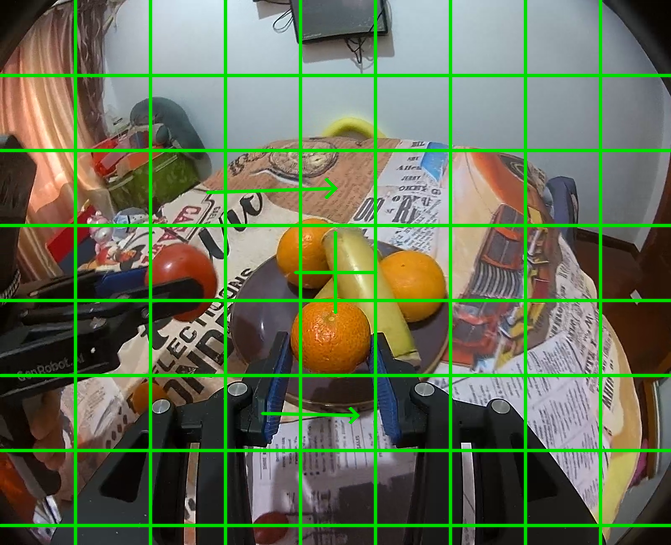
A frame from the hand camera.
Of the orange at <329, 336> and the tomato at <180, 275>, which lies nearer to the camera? the orange
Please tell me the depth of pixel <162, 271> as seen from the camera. 125 mm
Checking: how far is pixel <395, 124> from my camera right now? 1017 mm
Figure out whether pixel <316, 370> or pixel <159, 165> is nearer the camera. pixel <316, 370>
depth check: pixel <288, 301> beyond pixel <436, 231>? nope
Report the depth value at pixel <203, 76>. 977 mm
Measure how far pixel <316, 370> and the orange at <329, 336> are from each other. 17 mm
